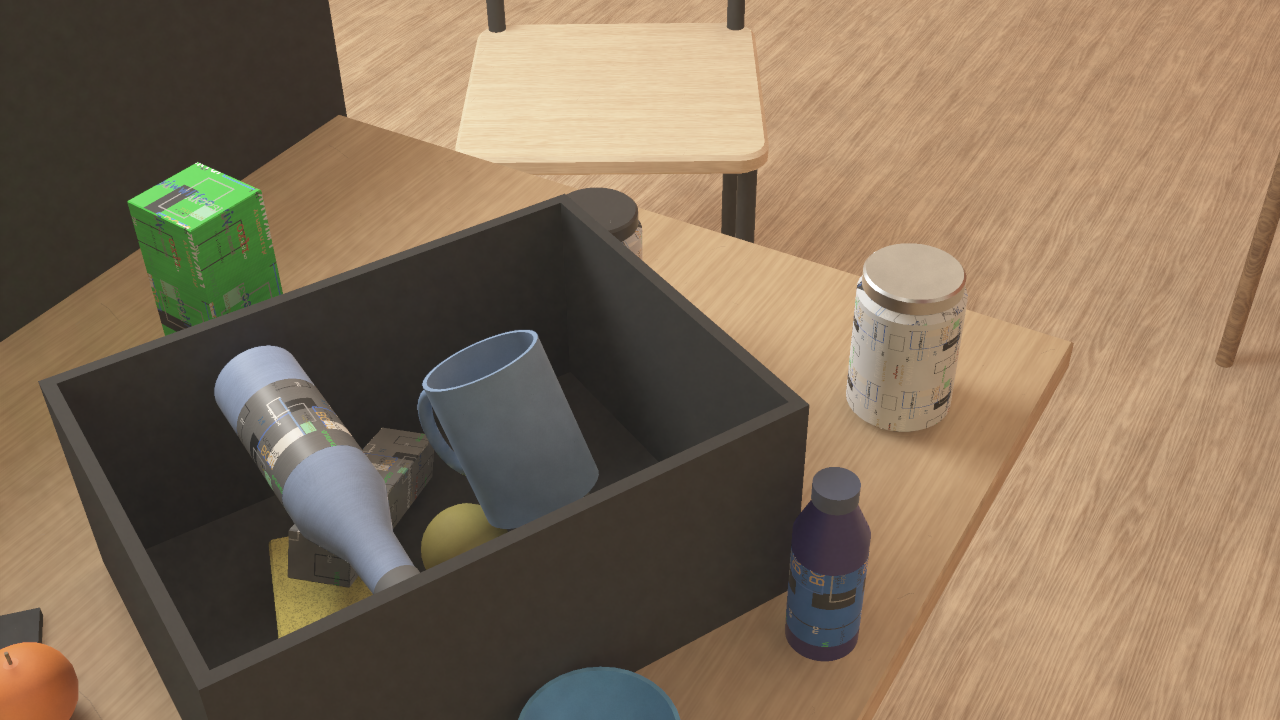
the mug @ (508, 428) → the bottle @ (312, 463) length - 12.5 cm
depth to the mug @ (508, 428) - 92.3 cm
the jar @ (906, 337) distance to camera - 107.2 cm
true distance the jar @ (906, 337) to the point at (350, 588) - 44.2 cm
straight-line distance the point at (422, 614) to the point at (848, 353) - 53.0 cm
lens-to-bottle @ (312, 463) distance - 88.2 cm
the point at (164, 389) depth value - 98.1 cm
